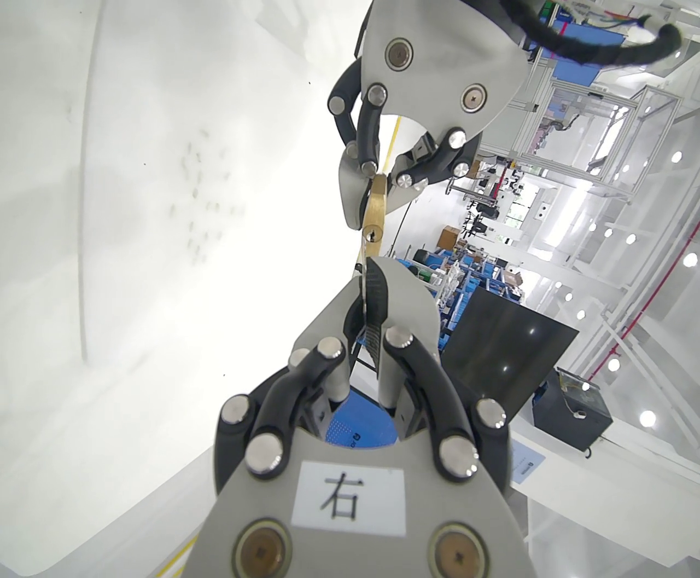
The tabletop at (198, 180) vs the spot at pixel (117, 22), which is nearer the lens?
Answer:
spot at pixel (117, 22)
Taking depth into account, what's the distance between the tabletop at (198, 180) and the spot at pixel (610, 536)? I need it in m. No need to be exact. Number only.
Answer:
5.28
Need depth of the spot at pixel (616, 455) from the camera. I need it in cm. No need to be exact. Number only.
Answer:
305
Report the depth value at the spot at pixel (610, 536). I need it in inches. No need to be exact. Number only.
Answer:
108
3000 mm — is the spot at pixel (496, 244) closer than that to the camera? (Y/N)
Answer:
N
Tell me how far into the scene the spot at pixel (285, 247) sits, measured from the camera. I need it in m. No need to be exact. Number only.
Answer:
0.36
